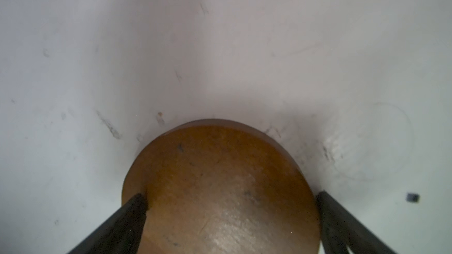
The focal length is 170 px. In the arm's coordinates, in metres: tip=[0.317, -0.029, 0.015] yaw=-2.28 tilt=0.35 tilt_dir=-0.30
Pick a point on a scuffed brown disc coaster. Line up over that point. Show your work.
Scuffed brown disc coaster: at (232, 205)
Spot straight below the gripper: (231, 201)
Gap right in the picture: about 0.002 m
Gap up in the picture: about 0.003 m
Picture right, in the arm's axes = (cos(yaw), sin(yaw)) = (cos(-2.28), sin(-2.28)) = (-0.651, -0.759)
Picture up, in the arm's axes = (-sin(yaw), cos(yaw)) = (0.759, -0.651)
Move = gap right * picture right + gap up * picture up = 0.002 * (-0.651, -0.759) + 0.003 * (0.759, -0.651) = (0.001, -0.003) m
New position = tip + move = (0.317, -0.029) + (0.001, -0.003) = (0.318, -0.032) m
Length of the move = sqrt(0.001^2 + (-0.003)^2) = 0.003 m
Lined up already (within 0.02 m)? 0.003 < 0.02, so yes
